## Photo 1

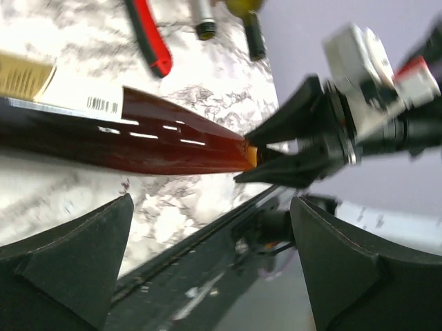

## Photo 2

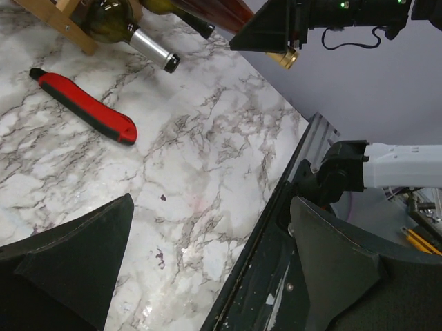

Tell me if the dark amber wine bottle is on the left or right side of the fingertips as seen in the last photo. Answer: left
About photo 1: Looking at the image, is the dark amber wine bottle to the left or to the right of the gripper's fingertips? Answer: left
